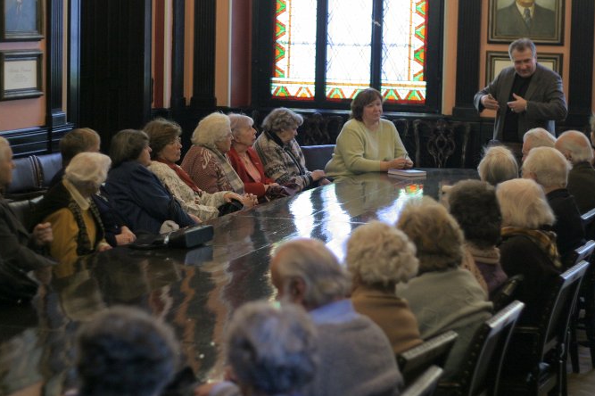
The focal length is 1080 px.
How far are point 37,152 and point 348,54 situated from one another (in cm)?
405

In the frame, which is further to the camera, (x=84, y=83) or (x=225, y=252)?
(x=84, y=83)

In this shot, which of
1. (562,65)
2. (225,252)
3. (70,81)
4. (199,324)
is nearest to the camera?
(199,324)

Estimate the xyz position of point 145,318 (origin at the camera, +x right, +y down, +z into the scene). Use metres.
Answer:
(-0.29, 0.23, 2.05)

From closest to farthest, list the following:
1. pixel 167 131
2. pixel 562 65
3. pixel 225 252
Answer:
pixel 225 252, pixel 167 131, pixel 562 65

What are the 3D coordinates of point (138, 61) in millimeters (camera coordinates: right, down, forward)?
(-1505, -1289, 10294)

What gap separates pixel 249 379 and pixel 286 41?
9372 mm

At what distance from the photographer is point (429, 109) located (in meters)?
11.0

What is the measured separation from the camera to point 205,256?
15.7 feet

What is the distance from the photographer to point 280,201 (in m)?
6.72

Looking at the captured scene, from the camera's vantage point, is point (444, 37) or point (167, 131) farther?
point (444, 37)

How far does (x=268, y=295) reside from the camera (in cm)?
402

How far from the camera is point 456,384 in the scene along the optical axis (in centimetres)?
341

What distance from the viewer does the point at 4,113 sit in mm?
7896

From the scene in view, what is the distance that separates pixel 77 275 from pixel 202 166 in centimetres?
288

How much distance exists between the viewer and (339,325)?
2.80 meters

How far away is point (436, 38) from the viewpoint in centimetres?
1091

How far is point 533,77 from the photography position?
866 cm

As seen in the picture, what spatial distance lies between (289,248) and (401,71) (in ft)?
27.3

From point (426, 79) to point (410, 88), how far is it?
0.63ft

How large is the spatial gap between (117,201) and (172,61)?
524 centimetres

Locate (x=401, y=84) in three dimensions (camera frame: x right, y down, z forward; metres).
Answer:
(1.07, -1.17, 11.12)

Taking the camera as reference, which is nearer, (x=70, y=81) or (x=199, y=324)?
(x=199, y=324)
